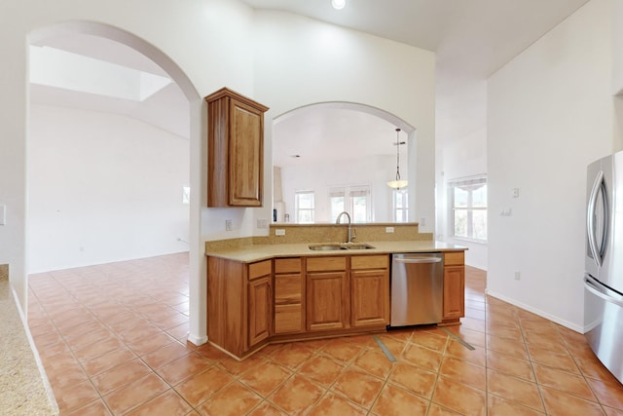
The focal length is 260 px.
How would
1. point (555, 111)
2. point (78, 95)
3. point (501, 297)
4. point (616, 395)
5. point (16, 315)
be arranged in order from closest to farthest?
point (16, 315) < point (616, 395) < point (555, 111) < point (501, 297) < point (78, 95)

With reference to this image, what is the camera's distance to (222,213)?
2574 millimetres

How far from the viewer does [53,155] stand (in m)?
5.09

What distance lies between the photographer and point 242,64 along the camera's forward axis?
9.20 ft

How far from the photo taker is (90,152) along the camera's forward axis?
554 cm

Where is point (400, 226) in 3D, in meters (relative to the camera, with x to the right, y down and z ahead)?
(1.09, 0.23, 3.24)

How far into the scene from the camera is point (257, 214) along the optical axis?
2881 millimetres

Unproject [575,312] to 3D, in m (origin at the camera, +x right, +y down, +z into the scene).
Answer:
(2.72, 1.07, 2.72)

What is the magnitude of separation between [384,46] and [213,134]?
2.44 m

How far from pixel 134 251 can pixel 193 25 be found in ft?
18.4

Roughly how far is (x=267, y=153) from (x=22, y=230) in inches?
76.1

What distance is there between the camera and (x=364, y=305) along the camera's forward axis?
255 cm

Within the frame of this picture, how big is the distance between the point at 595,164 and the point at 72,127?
7.94 m

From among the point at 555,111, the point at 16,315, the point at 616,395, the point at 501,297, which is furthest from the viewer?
the point at 501,297

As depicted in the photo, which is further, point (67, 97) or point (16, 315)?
point (67, 97)

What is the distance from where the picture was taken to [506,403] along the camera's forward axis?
168 cm

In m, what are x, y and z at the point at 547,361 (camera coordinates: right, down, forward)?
(1.90, 1.24, 2.13)

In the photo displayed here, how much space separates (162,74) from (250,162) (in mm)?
2624

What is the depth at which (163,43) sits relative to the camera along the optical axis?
2.17 meters

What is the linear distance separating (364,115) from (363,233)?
2.45 meters

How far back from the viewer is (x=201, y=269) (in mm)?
2387

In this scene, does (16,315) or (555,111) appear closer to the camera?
(16,315)

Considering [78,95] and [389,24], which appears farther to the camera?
[78,95]
